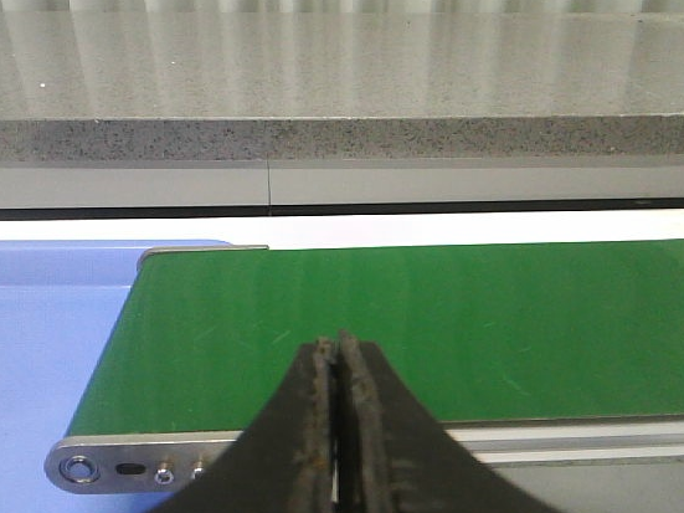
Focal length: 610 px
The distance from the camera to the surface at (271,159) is 53.7cm.
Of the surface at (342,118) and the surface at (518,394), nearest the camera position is the surface at (518,394).
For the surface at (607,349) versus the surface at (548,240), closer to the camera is the surface at (607,349).
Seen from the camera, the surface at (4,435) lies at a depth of 32.6cm.
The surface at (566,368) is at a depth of 28.0cm.
